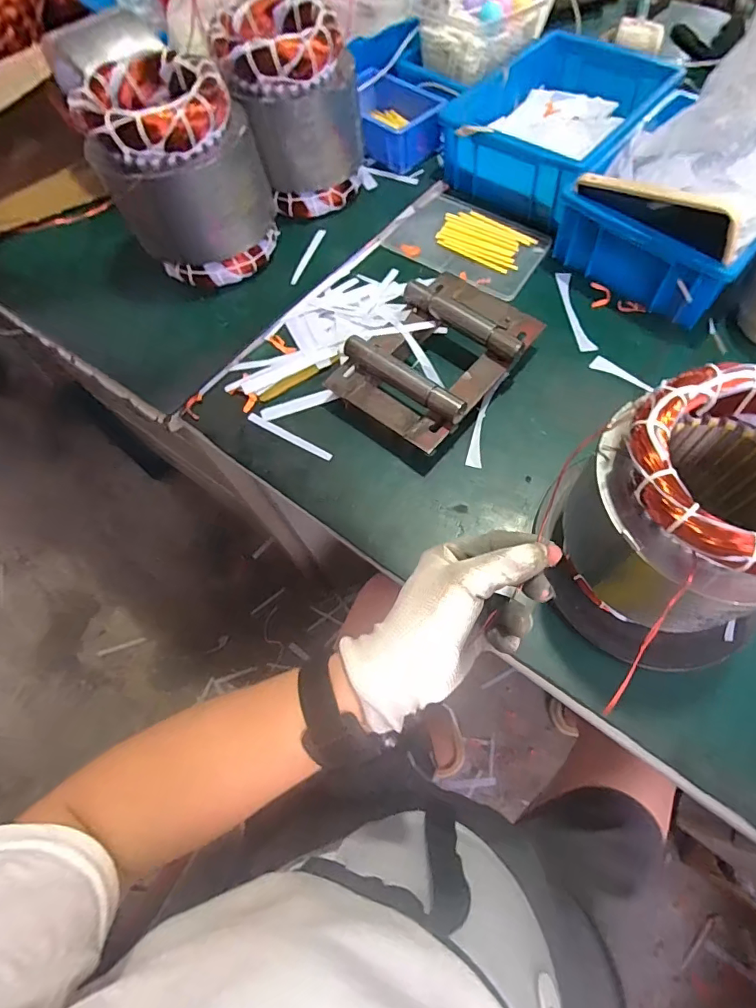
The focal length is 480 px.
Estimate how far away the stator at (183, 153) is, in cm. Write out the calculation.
Edge pixels: (117, 59), (247, 279)
True span: about 27.0 cm
Span in the image = sqrt((247 - 117)^2 + (279 - 59)^2) = 256 px
Depth = focal length * true span / span in the image = 480 * 27.0 / 256 = 50.6 cm
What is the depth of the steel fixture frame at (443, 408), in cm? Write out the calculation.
Edge pixels: (480, 290), (374, 421)
True span: about 16.9 cm
Span in the image = sqrt((480 - 374)^2 + (421 - 290)^2) = 169 px
Depth = focal length * true span / span in the image = 480 * 16.9 / 169 = 48.0 cm
